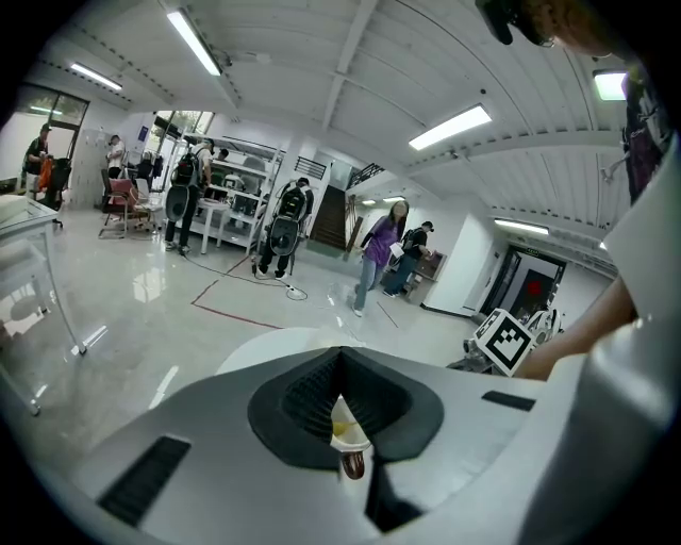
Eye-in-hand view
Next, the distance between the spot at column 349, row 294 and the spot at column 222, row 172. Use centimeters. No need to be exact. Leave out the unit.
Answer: 315
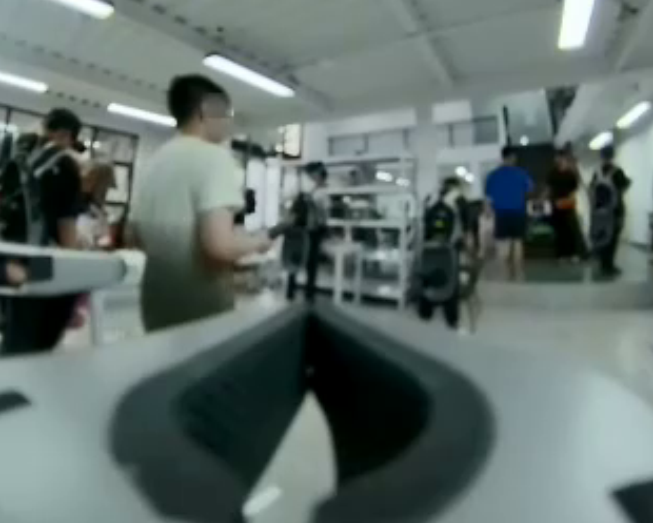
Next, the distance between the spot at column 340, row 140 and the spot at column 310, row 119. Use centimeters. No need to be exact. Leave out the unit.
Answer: 96
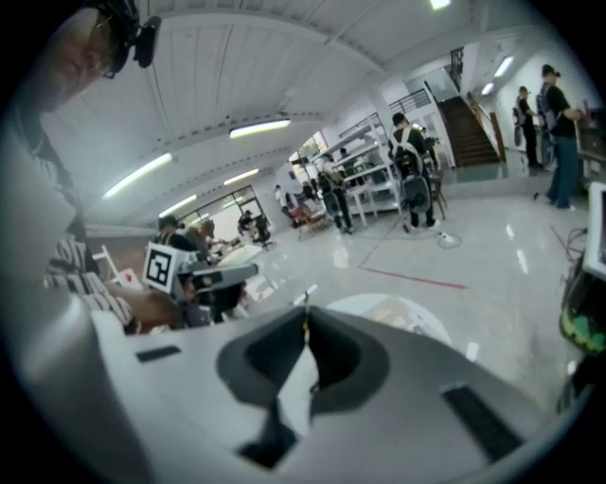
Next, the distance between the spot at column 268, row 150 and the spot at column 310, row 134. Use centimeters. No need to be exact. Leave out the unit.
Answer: 146
